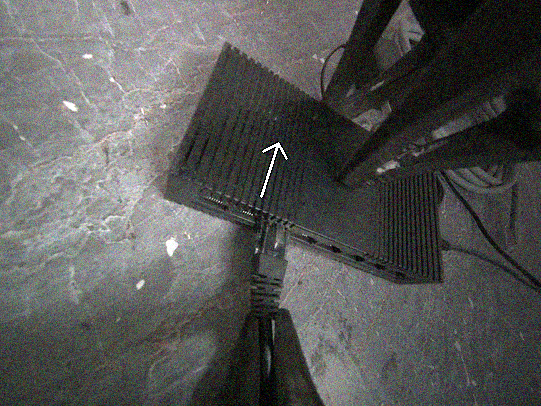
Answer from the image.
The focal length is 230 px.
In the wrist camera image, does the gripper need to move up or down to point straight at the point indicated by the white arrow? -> up
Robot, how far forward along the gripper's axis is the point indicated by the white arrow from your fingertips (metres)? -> 0.041
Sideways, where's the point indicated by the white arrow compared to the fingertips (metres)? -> right by 0.006
